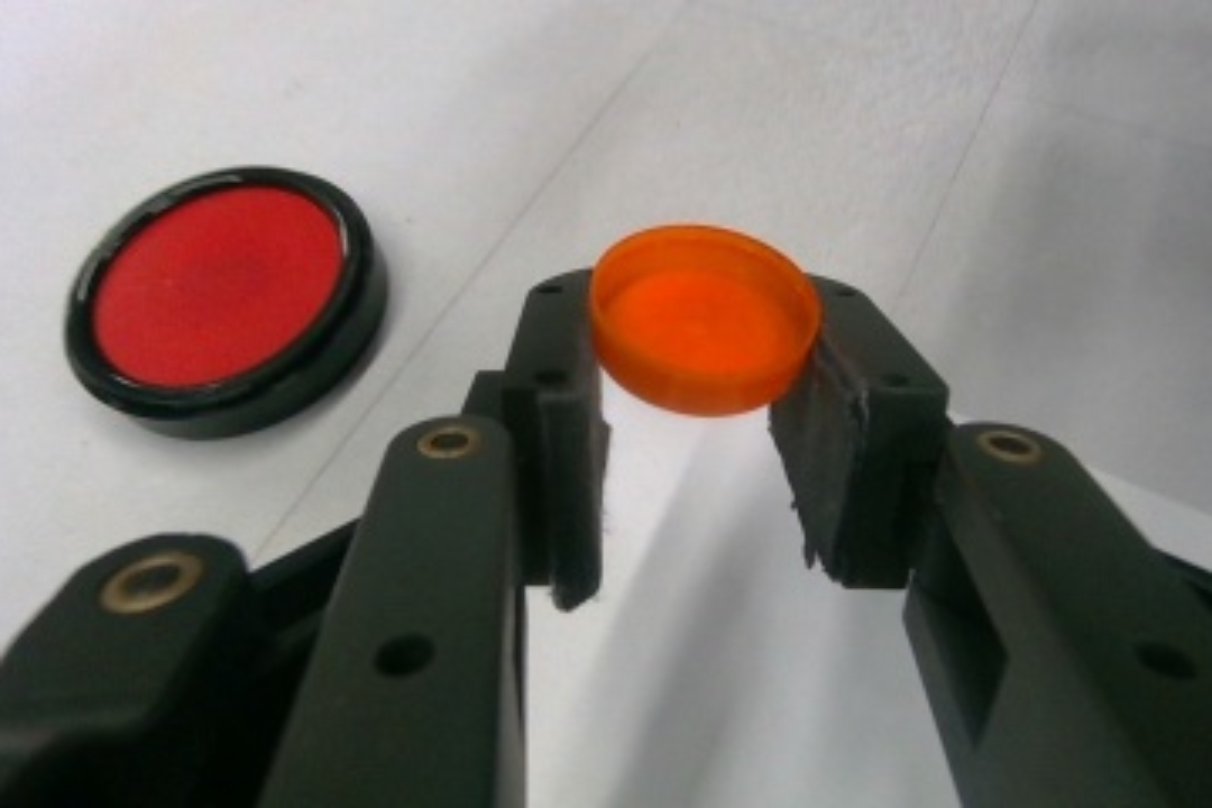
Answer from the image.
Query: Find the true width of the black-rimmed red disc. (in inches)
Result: 2.7
